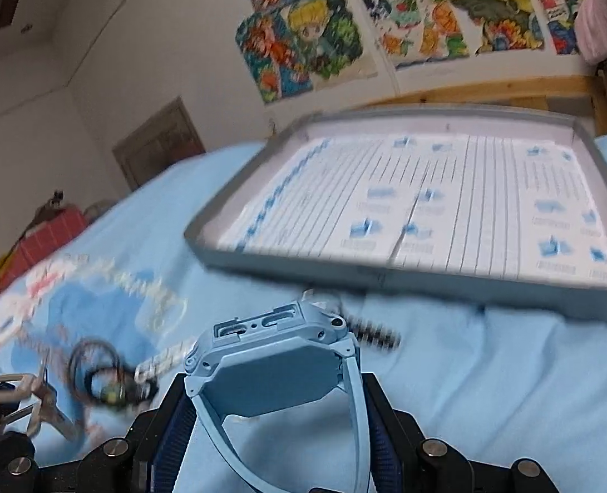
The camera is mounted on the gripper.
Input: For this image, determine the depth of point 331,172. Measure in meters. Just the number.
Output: 0.350
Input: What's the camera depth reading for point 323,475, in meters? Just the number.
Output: 0.122
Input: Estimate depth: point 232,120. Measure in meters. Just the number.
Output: 1.456
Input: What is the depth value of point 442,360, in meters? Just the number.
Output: 0.159
